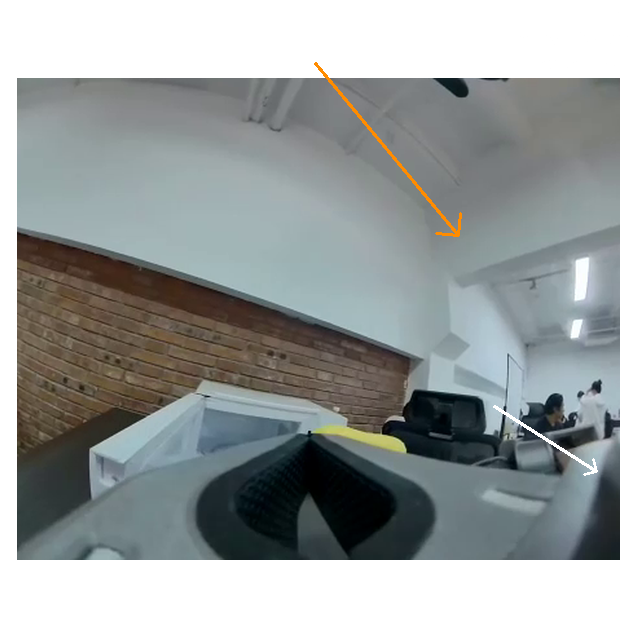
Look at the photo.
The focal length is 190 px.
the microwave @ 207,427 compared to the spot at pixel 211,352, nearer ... The microwave @ 207,427.
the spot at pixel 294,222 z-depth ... 1.063 metres.
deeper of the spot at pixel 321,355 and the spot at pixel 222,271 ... The spot at pixel 321,355.
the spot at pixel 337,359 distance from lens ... 1.169 metres.
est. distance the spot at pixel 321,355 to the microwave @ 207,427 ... 0.711 metres.
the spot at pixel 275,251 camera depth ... 0.969 metres.
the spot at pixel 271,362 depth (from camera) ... 0.974 metres.
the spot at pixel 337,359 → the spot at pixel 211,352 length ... 0.709 metres.
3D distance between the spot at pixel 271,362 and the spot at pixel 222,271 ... 0.509 metres.
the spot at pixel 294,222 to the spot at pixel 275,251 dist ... 0.243 metres.
